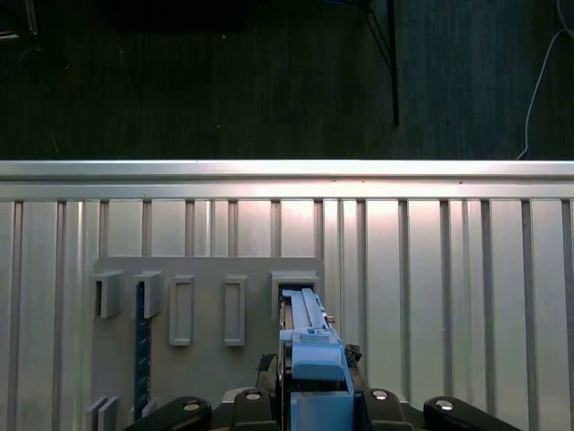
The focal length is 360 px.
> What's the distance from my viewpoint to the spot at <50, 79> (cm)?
116.1 cm
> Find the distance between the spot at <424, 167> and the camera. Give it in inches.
13.2 in
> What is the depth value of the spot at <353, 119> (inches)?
46.3 in
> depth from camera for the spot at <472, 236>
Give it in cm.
33.3 cm
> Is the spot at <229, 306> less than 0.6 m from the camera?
yes
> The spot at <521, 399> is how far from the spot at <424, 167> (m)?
0.232 m
